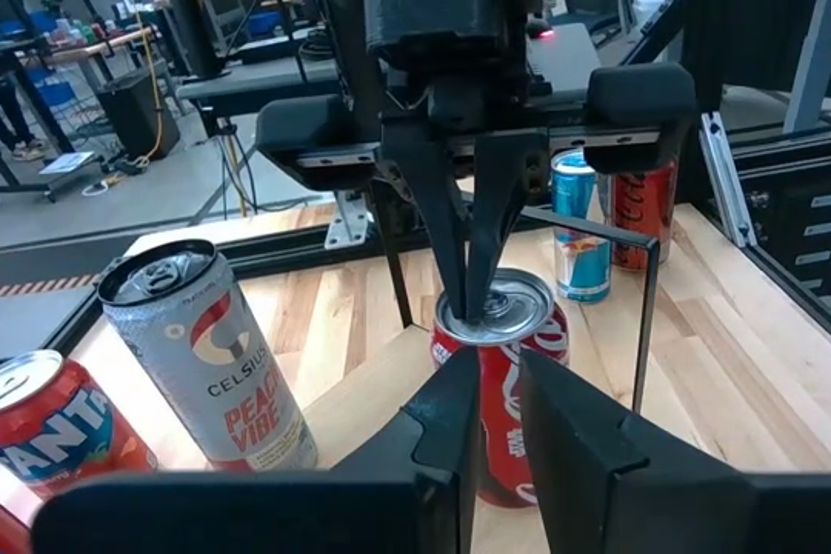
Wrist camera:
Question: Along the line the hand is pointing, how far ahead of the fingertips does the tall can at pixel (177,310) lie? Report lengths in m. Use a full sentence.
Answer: Counting only the direction the gripper points, the tall can at pixel (177,310) is ahead of the jaw tips by 0.105 m.

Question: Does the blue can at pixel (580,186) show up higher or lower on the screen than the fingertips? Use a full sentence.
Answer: In the photo, the blue can at pixel (580,186) appears higher than the fingertips.

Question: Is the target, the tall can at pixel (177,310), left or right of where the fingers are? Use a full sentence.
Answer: For alignment with the tall can at pixel (177,310), the direction of travel is left.

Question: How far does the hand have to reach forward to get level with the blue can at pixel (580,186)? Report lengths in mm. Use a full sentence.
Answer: Counting only the direction the gripper points, the blue can at pixel (580,186) is ahead of the jaw tips by 319 mm.

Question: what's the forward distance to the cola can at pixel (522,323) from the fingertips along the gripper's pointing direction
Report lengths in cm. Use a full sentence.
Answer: The approach-axis offset between the TCP and the cola can at pixel (522,323) is 9.6 cm.

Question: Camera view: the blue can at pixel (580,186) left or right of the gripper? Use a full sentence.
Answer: Relative to the gripper, the blue can at pixel (580,186) is on the right.

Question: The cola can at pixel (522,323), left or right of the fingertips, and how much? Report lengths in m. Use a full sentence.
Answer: To line the gripper up with the cola can at pixel (522,323), it needs to move 0.019 m right.

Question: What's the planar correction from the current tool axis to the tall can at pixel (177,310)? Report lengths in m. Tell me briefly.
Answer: Go 0.133 m left and 0.031 m down.

